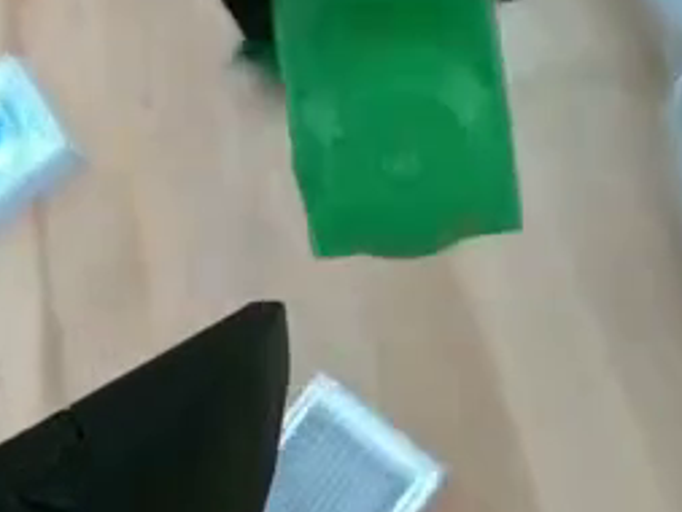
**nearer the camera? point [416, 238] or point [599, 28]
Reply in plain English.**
Should be point [416, 238].

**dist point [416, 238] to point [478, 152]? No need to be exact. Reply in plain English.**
Roughly 13 millimetres.

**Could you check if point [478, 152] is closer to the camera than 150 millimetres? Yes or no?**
yes

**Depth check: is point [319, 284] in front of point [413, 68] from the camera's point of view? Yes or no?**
no

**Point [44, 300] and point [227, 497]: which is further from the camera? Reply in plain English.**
Point [44, 300] is further away.

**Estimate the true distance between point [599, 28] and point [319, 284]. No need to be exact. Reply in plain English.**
approx 176 millimetres

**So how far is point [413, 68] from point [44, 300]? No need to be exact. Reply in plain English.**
Approximately 358 millimetres.

